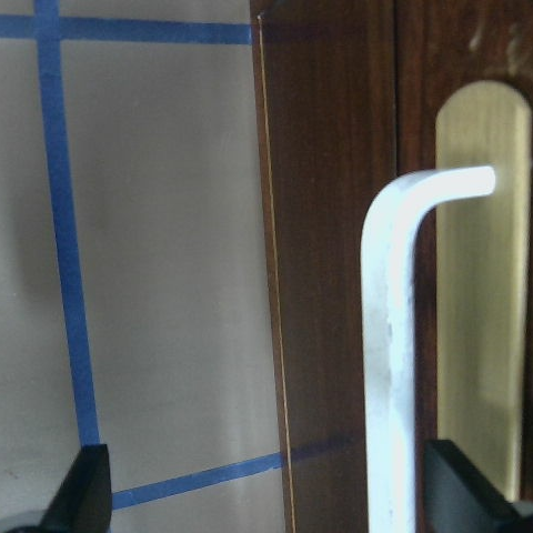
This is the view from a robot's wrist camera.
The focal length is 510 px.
Which is nearer the gripper: the pale bent metal handle seen at (388, 332), or the brass plate seen at (483, 279)? Reply in plain English.
The hand is nearer to either the pale bent metal handle seen at (388, 332) or the brass plate seen at (483, 279), and that one is the pale bent metal handle.
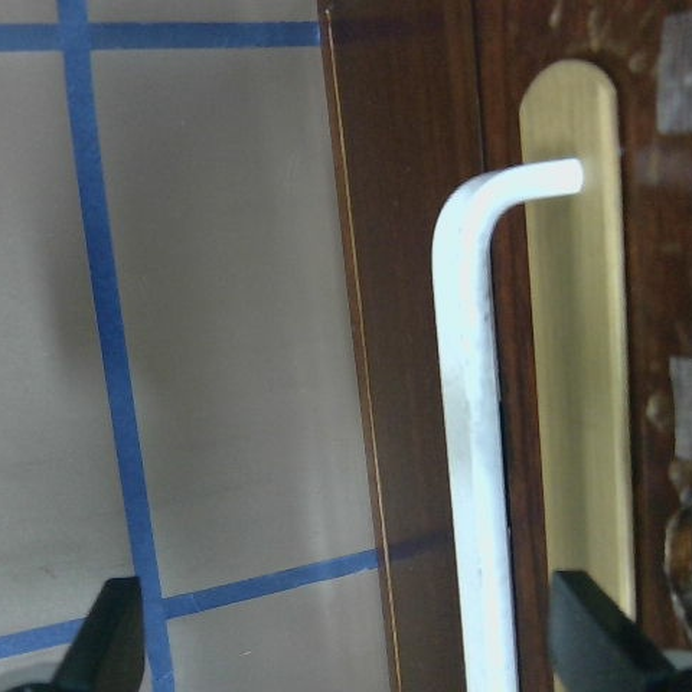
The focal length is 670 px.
Which is nearer the gripper: the drawer seen at (648, 245), or the long round-ended brass plate seen at (574, 361)? Reply in plain English.
The hand is nearer to either the drawer seen at (648, 245) or the long round-ended brass plate seen at (574, 361), and that one is the long round-ended brass plate.
